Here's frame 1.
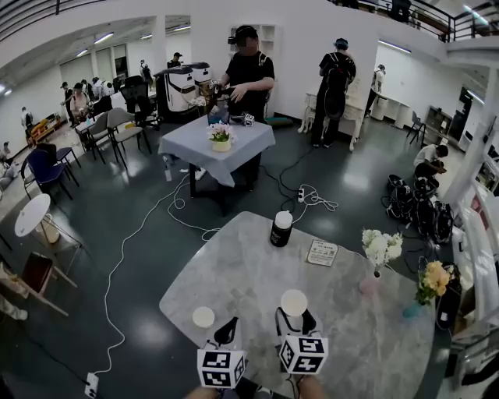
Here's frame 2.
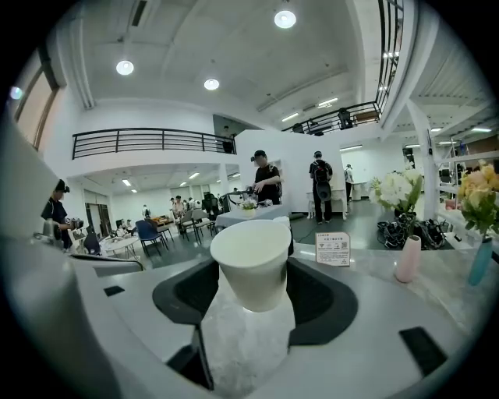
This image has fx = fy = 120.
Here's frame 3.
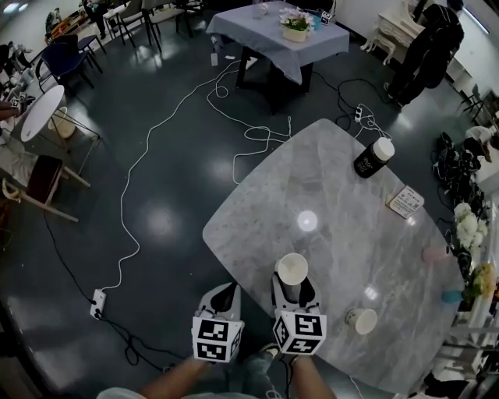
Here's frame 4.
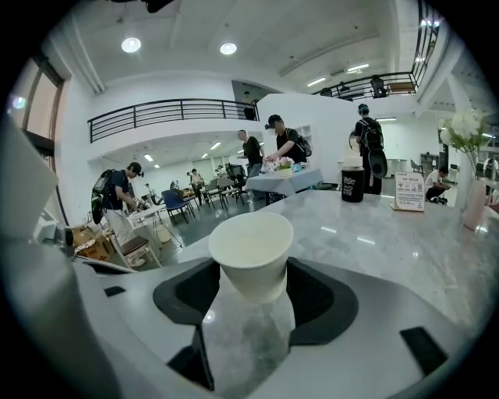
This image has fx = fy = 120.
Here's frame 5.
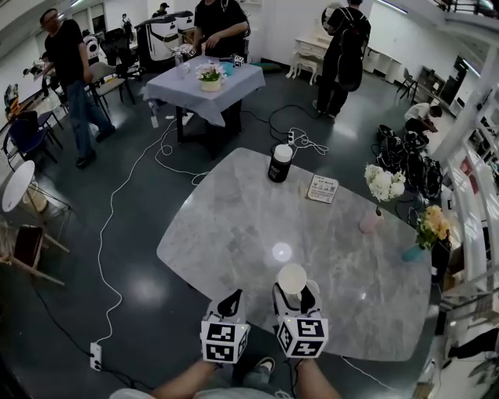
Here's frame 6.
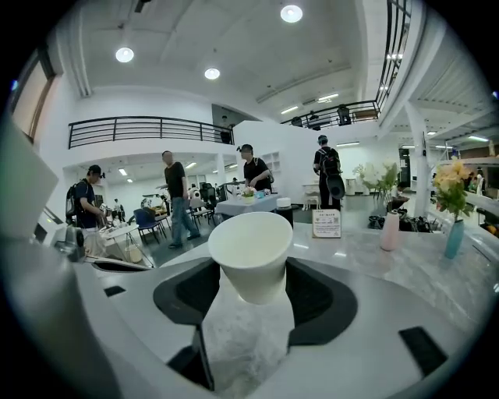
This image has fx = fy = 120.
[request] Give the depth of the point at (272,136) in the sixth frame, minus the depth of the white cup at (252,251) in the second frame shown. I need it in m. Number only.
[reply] 3.64
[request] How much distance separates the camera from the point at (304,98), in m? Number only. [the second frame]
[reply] 4.54
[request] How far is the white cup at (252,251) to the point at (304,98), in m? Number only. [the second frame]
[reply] 7.41
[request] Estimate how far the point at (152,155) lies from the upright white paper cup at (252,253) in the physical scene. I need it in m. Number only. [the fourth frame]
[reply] 5.64
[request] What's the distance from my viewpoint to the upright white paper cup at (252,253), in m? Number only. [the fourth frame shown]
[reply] 0.07
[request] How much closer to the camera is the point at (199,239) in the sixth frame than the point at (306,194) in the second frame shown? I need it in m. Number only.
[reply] 0.94
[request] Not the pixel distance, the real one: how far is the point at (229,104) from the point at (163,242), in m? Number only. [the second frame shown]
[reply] 6.29
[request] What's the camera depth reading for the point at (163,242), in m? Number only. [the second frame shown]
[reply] 2.77
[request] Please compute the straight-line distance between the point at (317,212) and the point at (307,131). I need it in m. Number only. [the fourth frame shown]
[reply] 3.66
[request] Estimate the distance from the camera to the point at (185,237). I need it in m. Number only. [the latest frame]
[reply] 2.45
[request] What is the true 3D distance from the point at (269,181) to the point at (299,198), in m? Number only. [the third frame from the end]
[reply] 0.80
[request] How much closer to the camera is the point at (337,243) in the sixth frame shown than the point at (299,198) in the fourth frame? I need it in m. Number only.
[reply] 0.11
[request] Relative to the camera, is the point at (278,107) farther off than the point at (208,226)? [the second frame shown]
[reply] Yes.
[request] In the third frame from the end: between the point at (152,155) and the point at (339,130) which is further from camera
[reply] point at (152,155)
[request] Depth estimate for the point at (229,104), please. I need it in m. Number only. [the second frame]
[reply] 4.66
